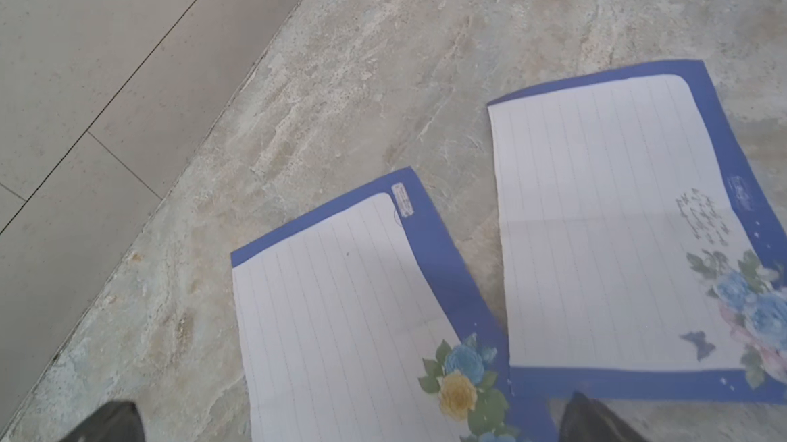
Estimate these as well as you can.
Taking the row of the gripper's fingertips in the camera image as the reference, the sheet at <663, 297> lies above it.
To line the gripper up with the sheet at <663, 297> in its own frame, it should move 13.4 centimetres to the right and 5.0 centimetres down.
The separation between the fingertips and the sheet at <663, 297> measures 16.6 centimetres.
